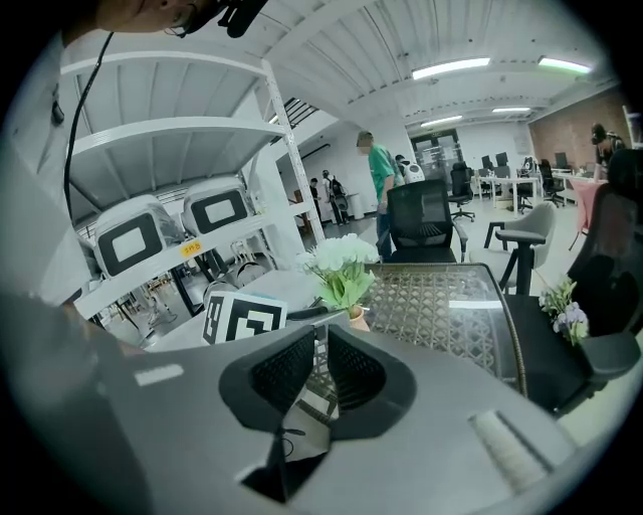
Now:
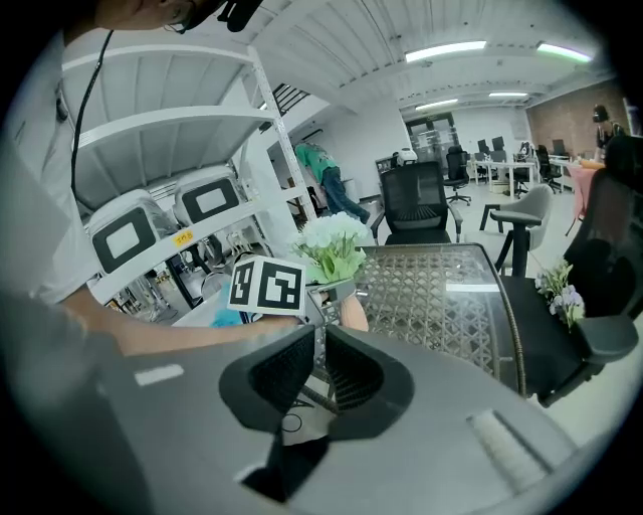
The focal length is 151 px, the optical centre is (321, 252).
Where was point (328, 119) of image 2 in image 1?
[335, 134]
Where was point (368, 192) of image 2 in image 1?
[372, 207]
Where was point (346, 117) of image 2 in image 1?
[353, 132]
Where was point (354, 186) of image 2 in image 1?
[359, 200]
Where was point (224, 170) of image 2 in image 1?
[234, 181]
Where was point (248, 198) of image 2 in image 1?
[256, 211]
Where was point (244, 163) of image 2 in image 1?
[254, 175]
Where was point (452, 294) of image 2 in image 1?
[457, 313]
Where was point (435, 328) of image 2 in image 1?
[440, 350]
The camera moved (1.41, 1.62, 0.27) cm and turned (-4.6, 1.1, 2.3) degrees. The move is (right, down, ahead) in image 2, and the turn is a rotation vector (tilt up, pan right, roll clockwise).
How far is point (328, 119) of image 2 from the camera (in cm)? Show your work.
In image 1: (335, 134)
Lens distortion: too large to triangulate
Depth ≈ 327.3 cm
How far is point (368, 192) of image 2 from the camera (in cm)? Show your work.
In image 1: (372, 207)
Lens distortion: small
With the camera's turn undone = (372, 207) rotated by (4.6, -1.1, -2.3) degrees = (368, 192)
Shift in x = 368 - 368 = 0 px, too small to triangulate
Depth ≈ 397.7 cm
